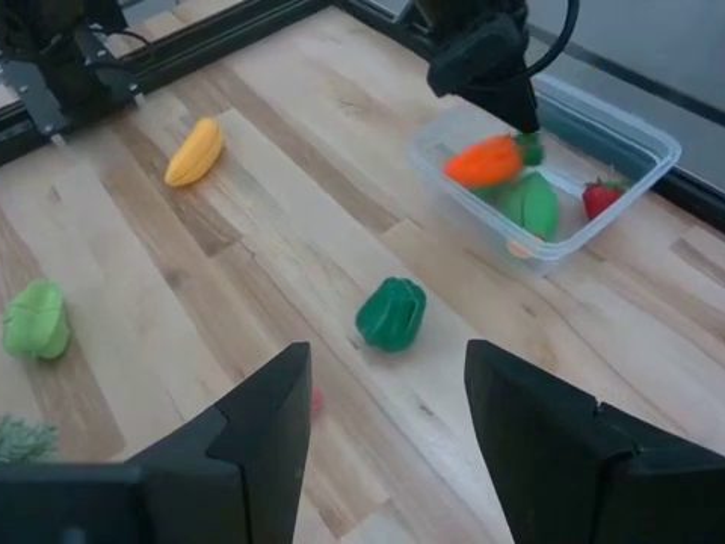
If I'm looking through this camera, how far away is pixel <101, 94> in cm?
From the lens, pixel <101, 94> is about 57.3 centimeters away.

Estimate how far from the lens pixel <703, 83> is. In cm, please.
Pixel <703, 83> sits 187.5 centimeters from the camera.

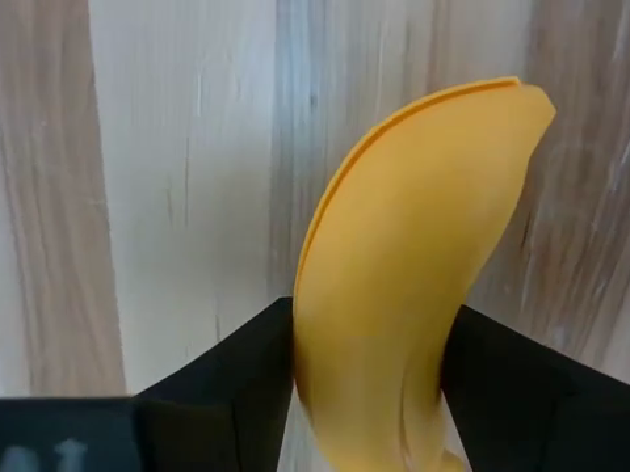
If I'm looking through this camera, how far away is pixel <481, 262> in cm?
From the lens, pixel <481, 262> is about 8.2 centimeters away.

Estimate how far from the lens pixel <362, 41> is. In cm, please.
Pixel <362, 41> sits 9.2 centimeters from the camera.

